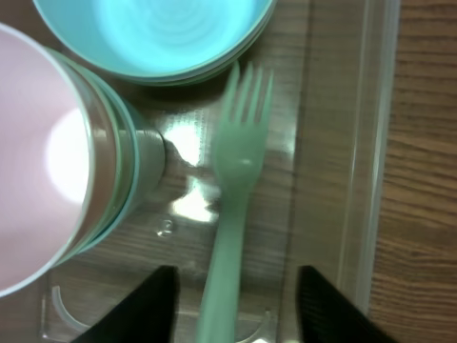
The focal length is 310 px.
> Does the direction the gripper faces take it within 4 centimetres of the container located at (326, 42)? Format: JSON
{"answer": false}
